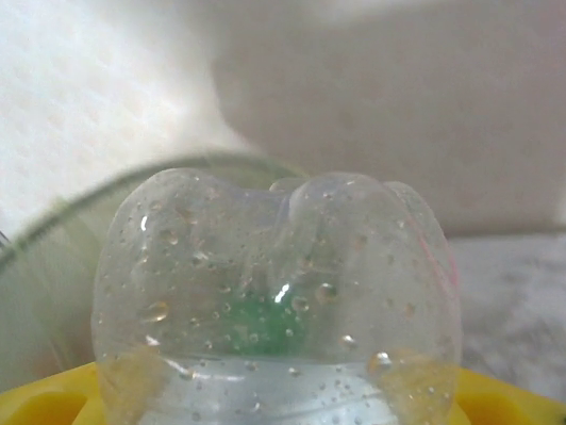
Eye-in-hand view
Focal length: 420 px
The distance from the camera to the point at (428, 65) is 42.2 cm.
The point at (438, 88) appears at a camera distance of 43.8 cm.
From the lens, the point at (471, 127) is about 46.2 cm away.
Between the point at (518, 178) and the point at (428, 65), the distance is 18.6 cm.
The point at (117, 48) lies at roughly 46.0 cm from the camera.
Of the point at (435, 120) and the point at (117, 134), the shallower in depth is the point at (435, 120).
From the viewpoint of this photo, the point at (518, 178) is 49.9 cm away.
